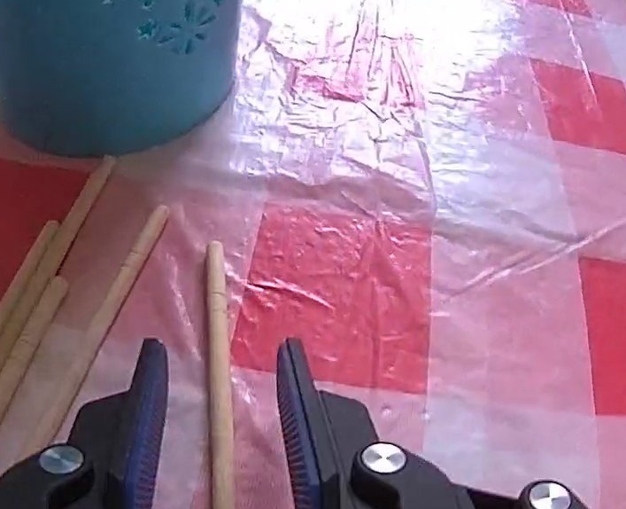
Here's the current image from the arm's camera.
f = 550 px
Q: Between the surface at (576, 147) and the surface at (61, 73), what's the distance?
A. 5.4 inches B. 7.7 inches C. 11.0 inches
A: B
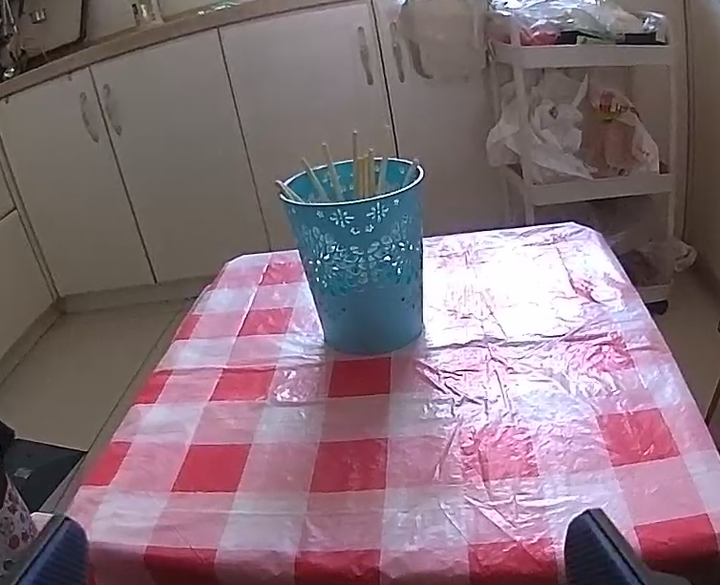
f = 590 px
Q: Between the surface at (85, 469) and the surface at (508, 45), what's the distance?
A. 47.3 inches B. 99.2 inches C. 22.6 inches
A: A
